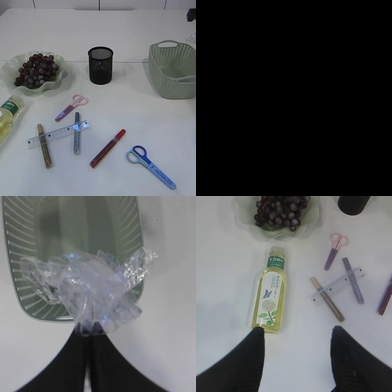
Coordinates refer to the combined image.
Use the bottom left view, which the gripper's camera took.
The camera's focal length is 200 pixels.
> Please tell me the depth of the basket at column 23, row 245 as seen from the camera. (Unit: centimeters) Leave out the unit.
27.5
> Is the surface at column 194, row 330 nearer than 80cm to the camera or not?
Yes.
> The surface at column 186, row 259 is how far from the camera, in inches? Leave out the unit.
12.5
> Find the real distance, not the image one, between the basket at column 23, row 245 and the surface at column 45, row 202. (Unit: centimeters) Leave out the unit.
8.6
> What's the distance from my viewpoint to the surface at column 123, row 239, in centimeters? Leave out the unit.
29.7
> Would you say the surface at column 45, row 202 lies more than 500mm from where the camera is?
No.
